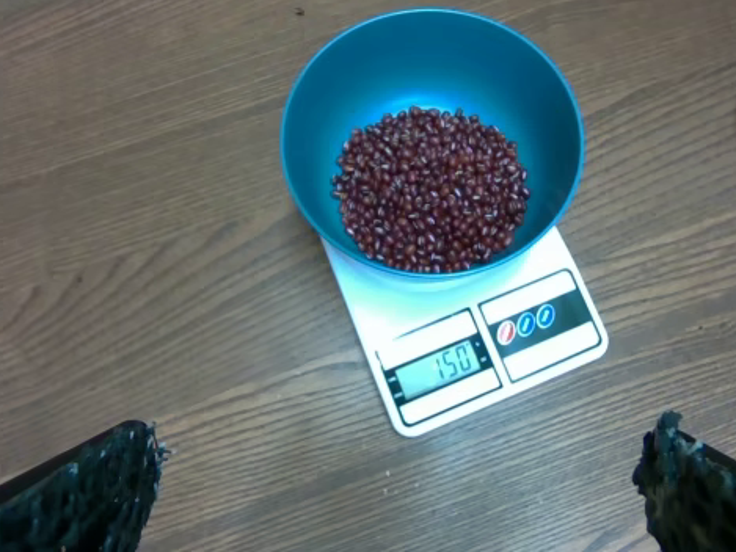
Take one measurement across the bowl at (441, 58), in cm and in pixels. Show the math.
Physical size ≈ 16.7 cm
Edge pixels: (281, 144), (584, 144)
Size in the image = 584 − 281 = 303 px
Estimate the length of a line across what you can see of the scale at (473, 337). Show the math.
Physical size ≈ 15.1 cm
Edge pixels: (362, 342), (571, 256)
Size in the image = √((571 − 362)² + (342 − 256)²) = 226 px
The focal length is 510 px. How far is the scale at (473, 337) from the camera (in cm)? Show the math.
Depth = focal length × physical size ÷ size in the image = 510 × 15.1 ÷ 226 = 34.1 cm
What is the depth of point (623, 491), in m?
0.323
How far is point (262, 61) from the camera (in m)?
0.418
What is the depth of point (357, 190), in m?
0.328
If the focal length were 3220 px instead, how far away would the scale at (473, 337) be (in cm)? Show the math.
Depth = focal length × physical size ÷ size in the image = 3220 × 15.1 ÷ 226 = 215.1 cm
